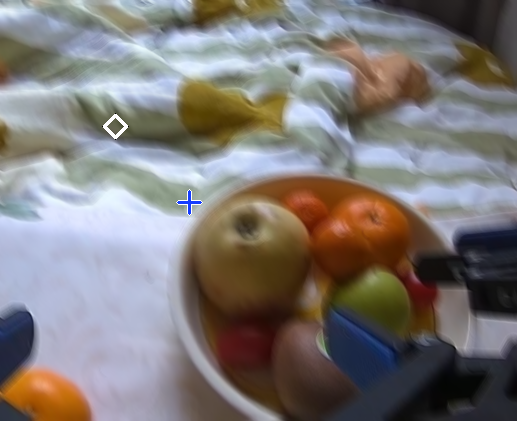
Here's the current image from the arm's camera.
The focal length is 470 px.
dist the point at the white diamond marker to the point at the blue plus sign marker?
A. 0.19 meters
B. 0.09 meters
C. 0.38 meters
A
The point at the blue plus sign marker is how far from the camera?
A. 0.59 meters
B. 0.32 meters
A
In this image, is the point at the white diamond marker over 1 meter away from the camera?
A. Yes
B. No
B
